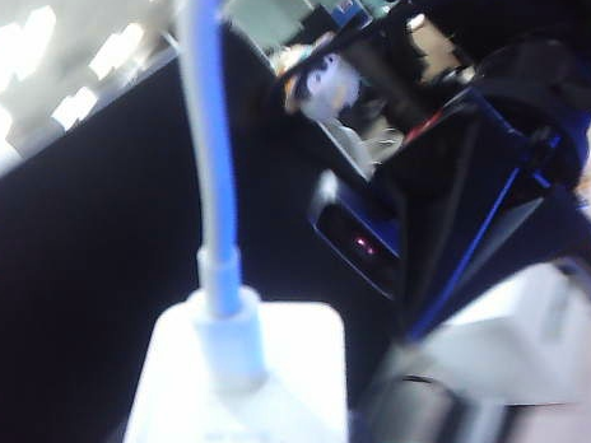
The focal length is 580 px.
[request] The surface at <529, 13> or the surface at <313, 383>: which one is nearer the camera?
[reply] surface at <313, 383>
[request] The surface at <492, 294> — depth? I need it in m.
[reply] 0.593
[request] Give me the depth of the surface at <529, 299>. I need it in m.
[reply] 0.577
[request] Which one's nearer, the surface at <231, 266> or the surface at <129, 49>?
[reply] surface at <231, 266>
[request] What distance is the white charger at <245, 419> from the camera at? I need it in m.
[reply] 0.089
[request] From this vantage point, how far off is the surface at <214, 138>? I need it in m.
[reply] 0.077
[request] What's the as-the-crow-flies distance from the white charger at <245, 419> to the surface at <529, 299>? I need it in m.
[reply] 0.545
